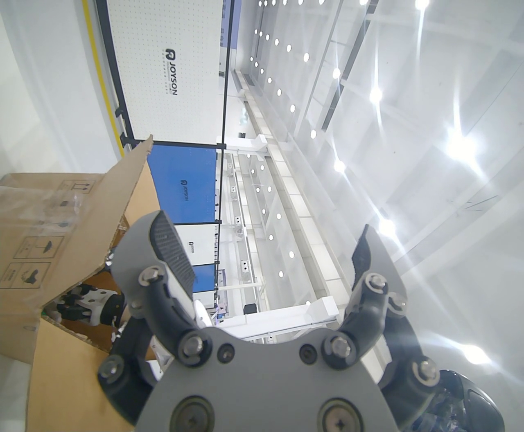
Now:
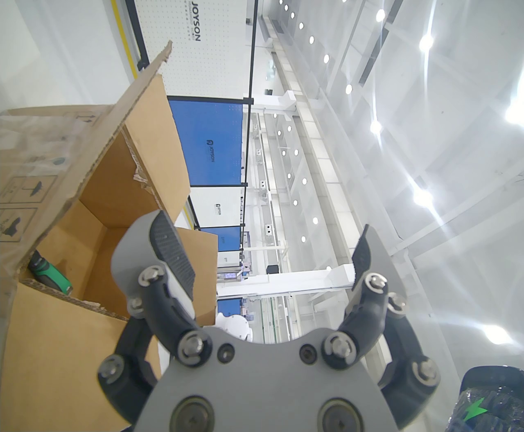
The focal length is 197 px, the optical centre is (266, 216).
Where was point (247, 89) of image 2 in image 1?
[220, 135]
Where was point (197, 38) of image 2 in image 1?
[174, 93]
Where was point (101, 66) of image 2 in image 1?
[80, 114]
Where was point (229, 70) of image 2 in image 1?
[203, 120]
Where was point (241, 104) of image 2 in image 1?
[215, 148]
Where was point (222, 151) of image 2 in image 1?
[197, 190]
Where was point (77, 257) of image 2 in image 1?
hidden
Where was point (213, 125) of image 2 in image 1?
[188, 167]
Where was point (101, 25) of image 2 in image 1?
[83, 77]
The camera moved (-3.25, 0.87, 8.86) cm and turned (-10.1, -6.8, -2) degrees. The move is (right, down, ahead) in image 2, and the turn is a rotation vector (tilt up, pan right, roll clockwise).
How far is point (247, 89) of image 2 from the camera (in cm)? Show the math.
Same point in image 1: (220, 135)
Lens distortion: small
With the camera's turn undone = (220, 135) rotated by (10.1, 6.8, 2) degrees = (245, 92)
Parallax in y = 92 - 89 = 3 px, too small to triangulate
Estimated depth ≈ 213.2 cm
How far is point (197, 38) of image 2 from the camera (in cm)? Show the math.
Same point in image 1: (174, 93)
Lens distortion: too large to triangulate
Estimated depth ≈ 170.0 cm
